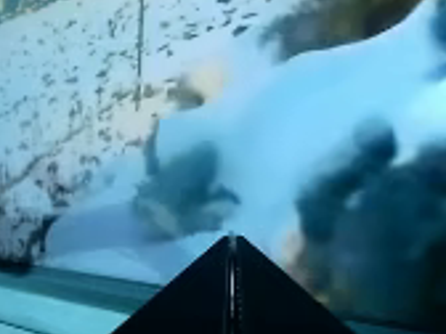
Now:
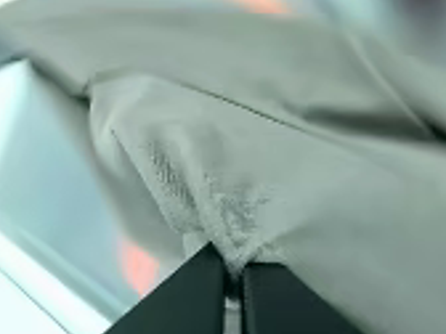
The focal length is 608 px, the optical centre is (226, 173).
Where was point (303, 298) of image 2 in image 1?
on the gripper
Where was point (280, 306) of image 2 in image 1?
on the gripper
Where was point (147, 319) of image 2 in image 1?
on the gripper
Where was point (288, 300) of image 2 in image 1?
on the gripper
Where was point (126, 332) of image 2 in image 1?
on the gripper
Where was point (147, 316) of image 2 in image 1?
on the gripper
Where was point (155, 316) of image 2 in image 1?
on the gripper
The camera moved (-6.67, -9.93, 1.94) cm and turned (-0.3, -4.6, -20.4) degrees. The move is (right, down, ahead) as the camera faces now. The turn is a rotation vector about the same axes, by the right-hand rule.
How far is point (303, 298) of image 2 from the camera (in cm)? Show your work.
In image 1: it moves with the camera, so can't triangulate
Depth ≈ 14.8 cm
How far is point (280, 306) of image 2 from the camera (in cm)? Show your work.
In image 1: it moves with the camera, so can't triangulate
Depth ≈ 14.4 cm
